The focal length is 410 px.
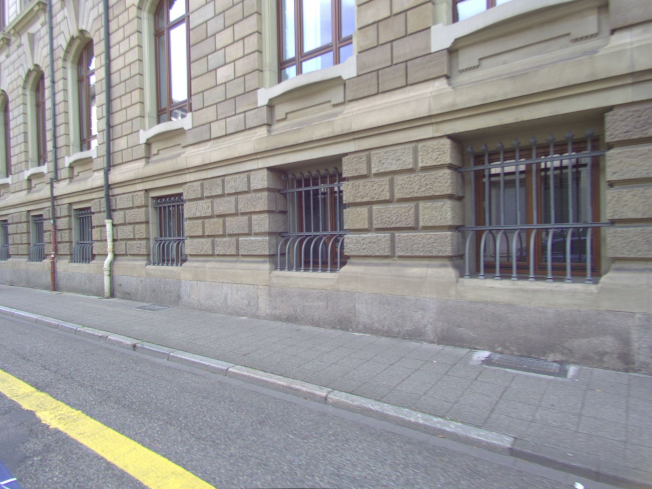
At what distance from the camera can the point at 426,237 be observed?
5542mm

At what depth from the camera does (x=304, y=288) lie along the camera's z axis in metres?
6.67

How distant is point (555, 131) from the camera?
4.87 m

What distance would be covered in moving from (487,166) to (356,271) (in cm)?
224

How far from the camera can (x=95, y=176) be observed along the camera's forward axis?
36.2 ft

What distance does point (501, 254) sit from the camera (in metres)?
5.73

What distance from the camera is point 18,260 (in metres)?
14.6

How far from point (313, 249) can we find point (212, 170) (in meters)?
2.57

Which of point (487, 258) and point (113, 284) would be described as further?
point (113, 284)

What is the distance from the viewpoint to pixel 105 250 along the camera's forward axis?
10718 mm

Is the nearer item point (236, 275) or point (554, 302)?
point (554, 302)

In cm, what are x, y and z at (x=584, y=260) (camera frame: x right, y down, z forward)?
(313, 19, 518)

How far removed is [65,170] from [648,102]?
1385 centimetres

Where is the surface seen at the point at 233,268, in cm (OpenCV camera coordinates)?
(-177, 45, 766)

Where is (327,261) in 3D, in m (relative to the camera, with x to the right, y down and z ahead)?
(0.02, 0.29, 7.38)

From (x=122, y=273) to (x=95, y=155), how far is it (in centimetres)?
360

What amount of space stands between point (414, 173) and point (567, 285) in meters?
2.20

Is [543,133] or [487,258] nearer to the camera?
[543,133]

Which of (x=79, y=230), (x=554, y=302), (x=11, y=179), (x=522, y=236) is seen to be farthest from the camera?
(x=11, y=179)

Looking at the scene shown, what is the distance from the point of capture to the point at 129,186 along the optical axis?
986 cm

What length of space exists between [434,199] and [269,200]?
2.98 meters

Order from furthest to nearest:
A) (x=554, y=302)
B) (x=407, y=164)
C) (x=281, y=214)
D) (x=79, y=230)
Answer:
(x=79, y=230) → (x=281, y=214) → (x=407, y=164) → (x=554, y=302)

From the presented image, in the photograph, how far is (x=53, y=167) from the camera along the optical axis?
41.9 feet
